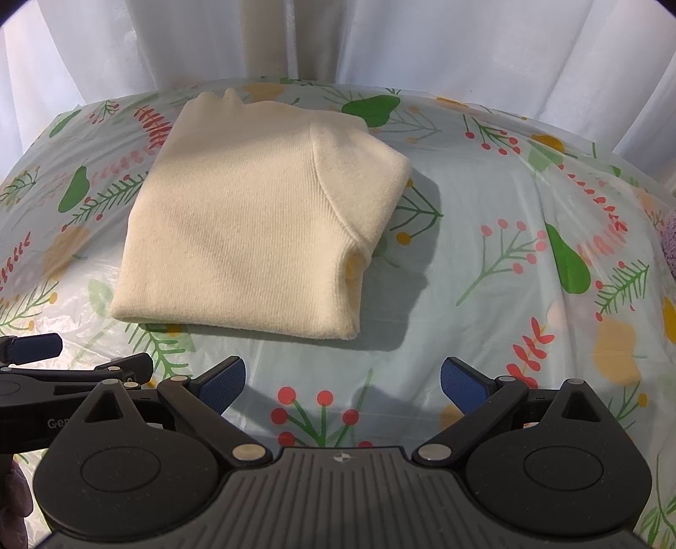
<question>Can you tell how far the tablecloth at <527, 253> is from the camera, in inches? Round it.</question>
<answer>11 in</answer>
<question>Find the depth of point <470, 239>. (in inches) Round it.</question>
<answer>11 in</answer>
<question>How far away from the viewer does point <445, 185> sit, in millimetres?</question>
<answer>299 mm</answer>
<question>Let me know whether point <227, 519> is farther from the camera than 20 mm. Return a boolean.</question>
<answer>True</answer>
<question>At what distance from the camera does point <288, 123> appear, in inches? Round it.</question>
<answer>11 in</answer>
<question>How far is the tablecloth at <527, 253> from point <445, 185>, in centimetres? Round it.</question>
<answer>11 cm</answer>
